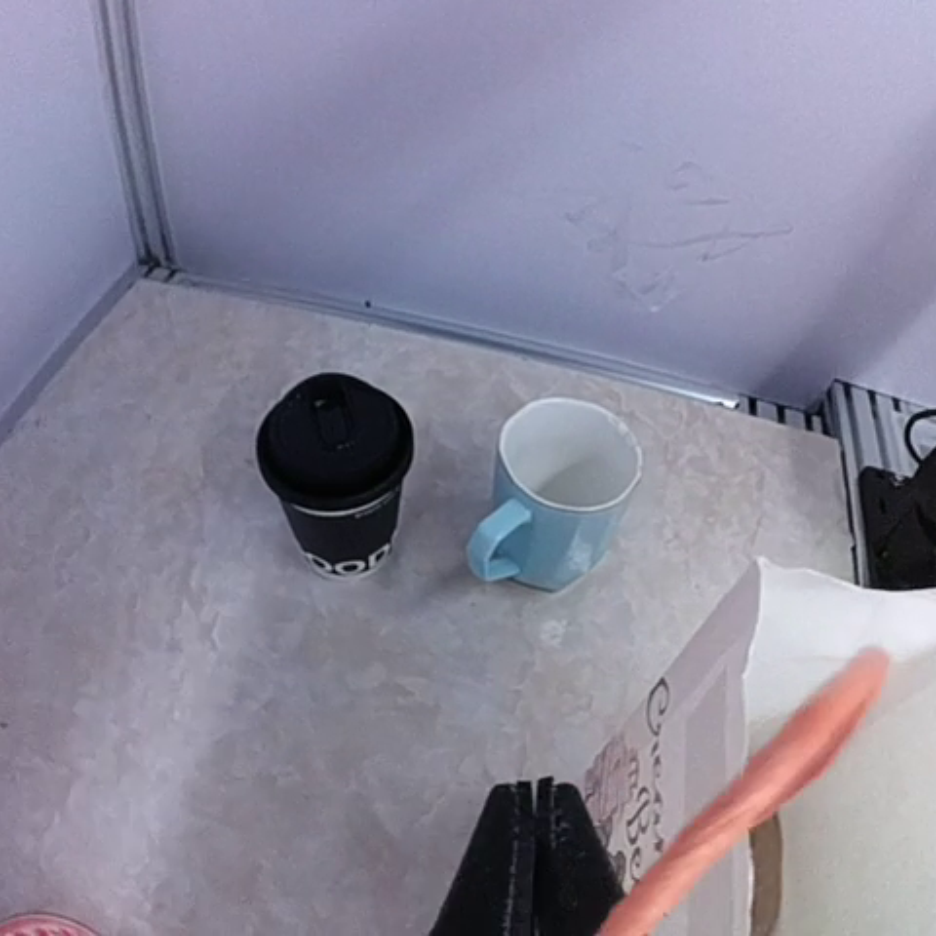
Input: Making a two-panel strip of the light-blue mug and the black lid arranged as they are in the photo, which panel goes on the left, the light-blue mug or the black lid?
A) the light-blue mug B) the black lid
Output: B) the black lid
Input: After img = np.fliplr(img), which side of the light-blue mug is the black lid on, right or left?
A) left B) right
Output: B) right
